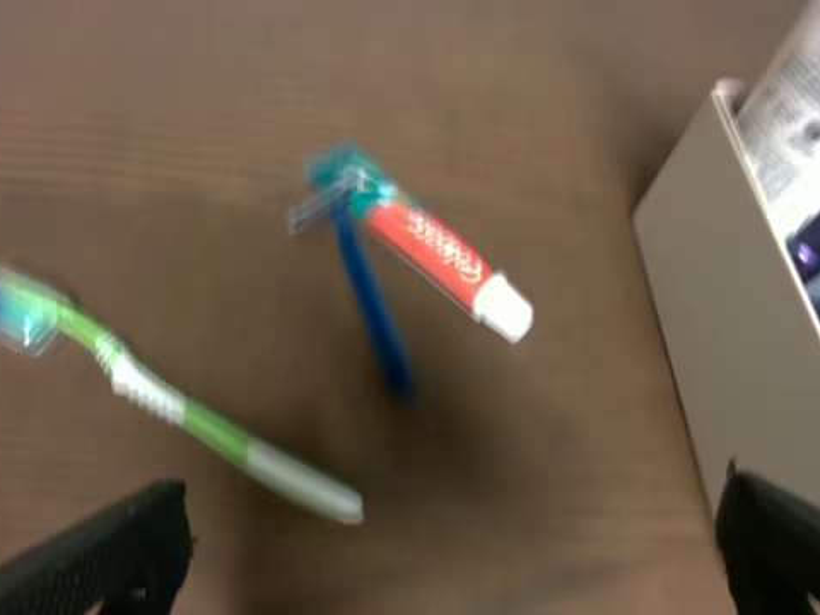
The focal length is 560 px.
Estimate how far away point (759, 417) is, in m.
0.204
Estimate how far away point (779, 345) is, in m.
0.194
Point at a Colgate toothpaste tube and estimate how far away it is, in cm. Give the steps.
Location: (383, 207)
Edge pixels: (408, 262), (442, 223)
Apparent span = sqrt((442 - 408)**2 + (262 - 223)**2) = 52 px
Actual span ~ 2.5 cm
Distance from the camera = focal length * actual span / apparent span = 560 * 2.5 / 52 = 26.9 cm
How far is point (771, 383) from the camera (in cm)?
19.9
